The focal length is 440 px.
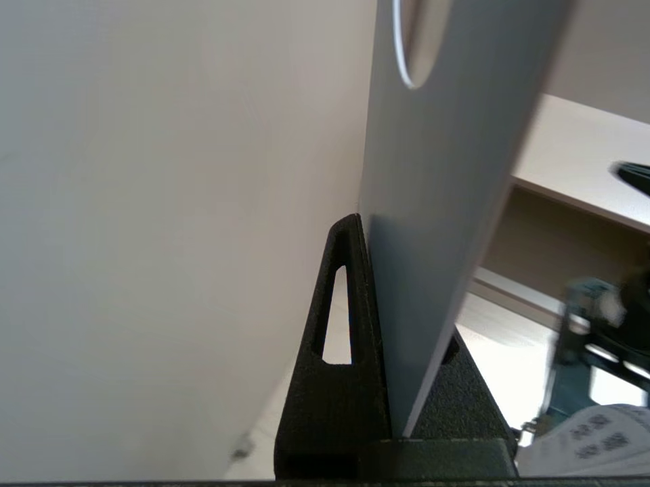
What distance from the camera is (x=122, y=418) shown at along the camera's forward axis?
0.539 metres

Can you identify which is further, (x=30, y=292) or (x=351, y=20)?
(x=351, y=20)

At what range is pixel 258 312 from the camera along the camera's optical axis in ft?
2.568

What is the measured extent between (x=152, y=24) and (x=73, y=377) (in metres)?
0.340

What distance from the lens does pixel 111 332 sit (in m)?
0.461

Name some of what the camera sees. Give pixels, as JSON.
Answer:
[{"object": "sign", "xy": [433, 203]}]

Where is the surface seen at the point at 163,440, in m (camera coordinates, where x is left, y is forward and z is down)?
(0.240, 0.653, 0.294)

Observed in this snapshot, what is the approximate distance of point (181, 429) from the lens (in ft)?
2.266

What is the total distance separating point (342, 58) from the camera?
2.231 feet

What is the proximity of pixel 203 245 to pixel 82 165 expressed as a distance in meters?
0.208

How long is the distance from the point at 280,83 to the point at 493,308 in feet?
2.971

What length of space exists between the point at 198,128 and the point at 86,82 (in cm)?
13.6

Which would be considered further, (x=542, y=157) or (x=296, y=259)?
(x=542, y=157)

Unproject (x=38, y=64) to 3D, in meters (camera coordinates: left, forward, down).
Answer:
(0.192, 0.297, -0.120)

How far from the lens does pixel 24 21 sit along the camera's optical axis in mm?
279

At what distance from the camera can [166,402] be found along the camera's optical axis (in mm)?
620

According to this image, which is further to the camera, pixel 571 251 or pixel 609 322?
pixel 571 251

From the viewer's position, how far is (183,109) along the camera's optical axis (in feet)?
1.409
